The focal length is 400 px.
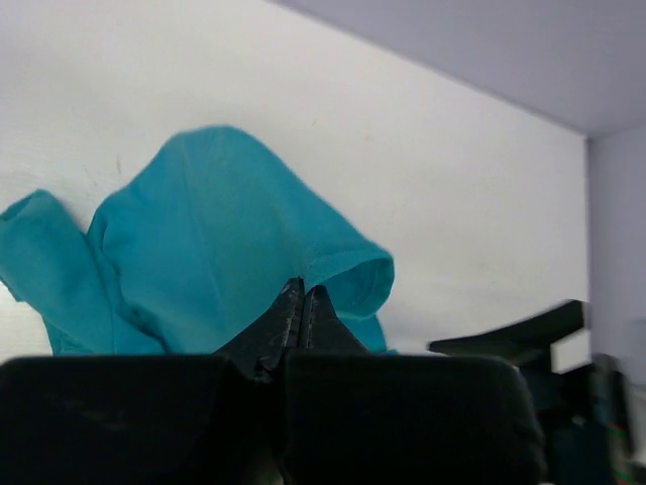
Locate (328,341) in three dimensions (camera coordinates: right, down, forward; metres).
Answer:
(0.001, 0.021, 0.088)

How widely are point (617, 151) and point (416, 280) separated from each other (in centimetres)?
55.9

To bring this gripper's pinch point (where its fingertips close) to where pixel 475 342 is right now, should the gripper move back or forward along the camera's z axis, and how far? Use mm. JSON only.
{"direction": "forward", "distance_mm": 162}

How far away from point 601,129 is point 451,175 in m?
0.405

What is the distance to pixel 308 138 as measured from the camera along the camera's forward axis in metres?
0.511

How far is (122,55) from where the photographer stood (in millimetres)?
417

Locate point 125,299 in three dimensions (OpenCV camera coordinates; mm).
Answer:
(-189, 51, 377)

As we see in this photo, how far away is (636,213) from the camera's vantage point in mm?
742

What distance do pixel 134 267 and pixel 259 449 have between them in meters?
0.362

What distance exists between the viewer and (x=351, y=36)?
55.9cm

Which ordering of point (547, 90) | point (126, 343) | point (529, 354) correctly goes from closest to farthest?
1. point (529, 354)
2. point (126, 343)
3. point (547, 90)

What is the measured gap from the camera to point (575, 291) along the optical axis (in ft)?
2.441

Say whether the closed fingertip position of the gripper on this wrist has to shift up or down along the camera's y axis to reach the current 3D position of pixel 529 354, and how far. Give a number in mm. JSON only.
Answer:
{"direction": "down", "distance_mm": 66}

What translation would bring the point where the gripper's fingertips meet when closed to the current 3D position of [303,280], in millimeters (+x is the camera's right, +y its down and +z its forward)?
(-1, -5, -8)

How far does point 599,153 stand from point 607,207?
0.119 meters

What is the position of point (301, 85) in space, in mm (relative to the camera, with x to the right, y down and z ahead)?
(-28, -209, 514)

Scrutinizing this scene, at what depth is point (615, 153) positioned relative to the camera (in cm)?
78.9

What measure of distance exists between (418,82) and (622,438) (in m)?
0.530

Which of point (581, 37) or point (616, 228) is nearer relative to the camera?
point (581, 37)

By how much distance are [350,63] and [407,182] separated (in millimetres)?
186

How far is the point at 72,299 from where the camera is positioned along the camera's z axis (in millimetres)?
359

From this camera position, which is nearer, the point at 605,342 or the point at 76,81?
the point at 76,81

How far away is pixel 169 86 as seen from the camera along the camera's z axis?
17.16 inches

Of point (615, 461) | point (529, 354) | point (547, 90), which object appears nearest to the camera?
point (615, 461)

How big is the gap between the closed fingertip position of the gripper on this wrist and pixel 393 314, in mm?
416

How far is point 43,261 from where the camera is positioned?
1.165ft

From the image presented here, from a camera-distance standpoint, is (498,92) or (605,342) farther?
(605,342)
